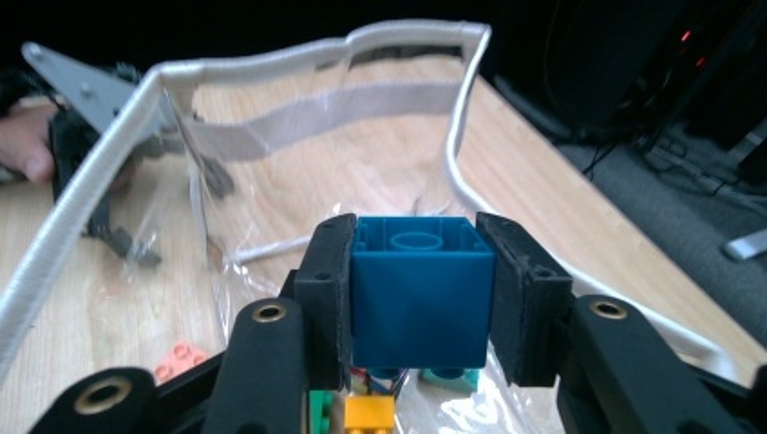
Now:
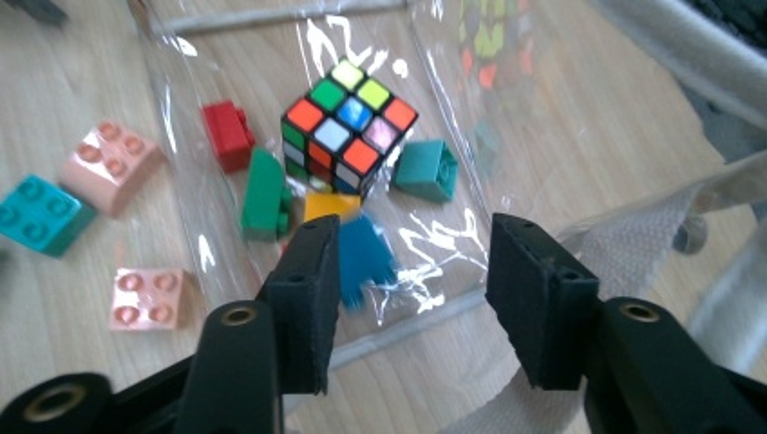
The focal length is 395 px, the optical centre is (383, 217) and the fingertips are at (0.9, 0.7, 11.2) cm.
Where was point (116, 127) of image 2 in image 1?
[187, 348]
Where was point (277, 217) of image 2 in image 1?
[320, 423]
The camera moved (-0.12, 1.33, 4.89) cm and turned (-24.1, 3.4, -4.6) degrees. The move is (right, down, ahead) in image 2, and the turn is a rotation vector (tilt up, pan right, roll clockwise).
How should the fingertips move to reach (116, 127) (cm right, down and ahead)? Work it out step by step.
Same point in image 1: (187, 348)
Lens distortion: small
With the camera's turn undone = (187, 348) rotated by (24.1, -3.4, 4.6) degrees = (162, 162)
Parallax in x = 162 − 116 = 46 px
Pixels from centre = 162 − 383 = -221 px
Depth = (focal length × move right − pixels from centre × move ahead) ÷ parallax = (395 × (-0.12) − (-221) × 4.89) ÷ 46 = (-47.4 − (-1080.69)) ÷ 46 = 1033.29 ÷ 46 = 22.5 cm
Right of the camera ≈ -15.4 cm
Down from the camera ≈ -5.1 cm
Offset = (right, down, depth) − fingertips = (-15.4, -5.1, 22.5) − (0.9, 0.7, 11.2) = (-16.3, -5.8, 11.3) cm
If I closed now, would that point be between the fingertips? no
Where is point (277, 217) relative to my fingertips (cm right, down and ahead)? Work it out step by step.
Same point in image 1: (320, 423)
Lens distortion: small
With the camera's turn undone = (320, 423) rotated by (24.1, -3.4, 4.6) degrees = (295, 236)
Parallax in y = 236 − 217 = 19 px
Pixels from centre = 236 − 217 = 19 px
Depth = (focal length × move down − pixels from centre × move ahead) ÷ parallax = (395 × 1.33 − 19 × 4.89) ÷ 19 = (525.35 − 92.91) ÷ 19 = 432.44 ÷ 19 = 22.8 cm
Right of the camera = (x − centre x) × depth ÷ focal length = (277 − 383) × 22.8 ÷ 395 = -6.1 cm
Down from the camera = (y − centre y) × depth ÷ focal length = (217 − 217) × 22.8 ÷ 395 = 0.0 cm
Offset = (right, down, depth) − fingertips = (-6.1, 0.0, 22.8) − (0.9, 0.7, 11.2) = (-7.0, -0.7, 11.6) cm
If I closed now, would that point be between the fingertips? no
